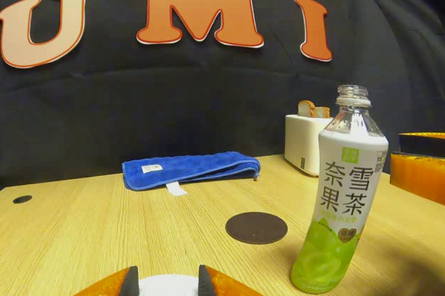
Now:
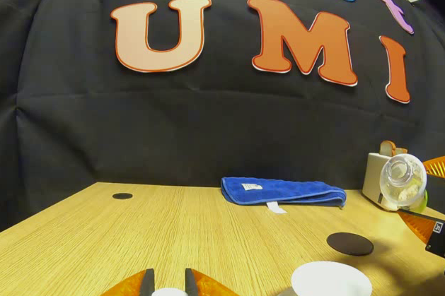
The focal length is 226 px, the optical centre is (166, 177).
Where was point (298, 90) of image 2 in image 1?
[194, 59]
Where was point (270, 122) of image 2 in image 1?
[162, 98]
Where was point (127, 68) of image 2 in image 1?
[12, 66]
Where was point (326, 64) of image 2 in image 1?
[224, 28]
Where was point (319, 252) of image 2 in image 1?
[210, 243]
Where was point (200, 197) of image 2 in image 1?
[98, 188]
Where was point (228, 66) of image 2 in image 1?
[113, 46]
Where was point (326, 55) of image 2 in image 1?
[224, 19]
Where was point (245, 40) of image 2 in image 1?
[131, 16]
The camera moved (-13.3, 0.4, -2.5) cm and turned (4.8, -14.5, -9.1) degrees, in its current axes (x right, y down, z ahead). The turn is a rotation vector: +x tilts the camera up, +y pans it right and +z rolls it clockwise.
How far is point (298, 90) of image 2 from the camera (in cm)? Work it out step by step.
Same point in image 1: (194, 59)
Lens distortion: too large to triangulate
Depth ≈ 53.1 cm
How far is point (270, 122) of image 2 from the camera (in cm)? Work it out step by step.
Same point in image 1: (162, 98)
Lens distortion: too large to triangulate
Depth ≈ 58.8 cm
